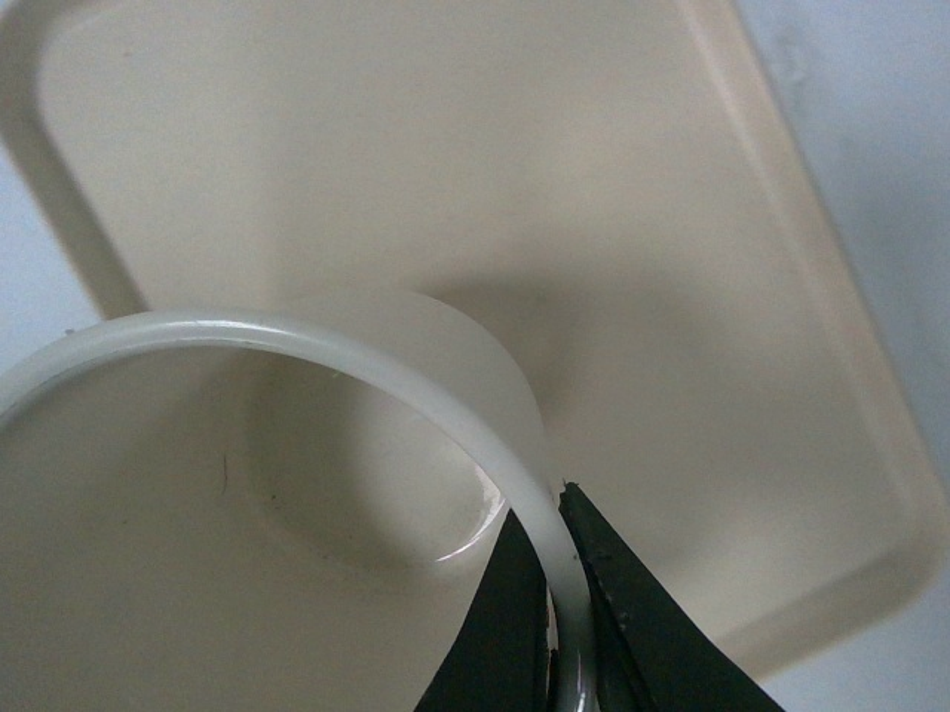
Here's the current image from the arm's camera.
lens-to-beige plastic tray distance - 0.195 meters
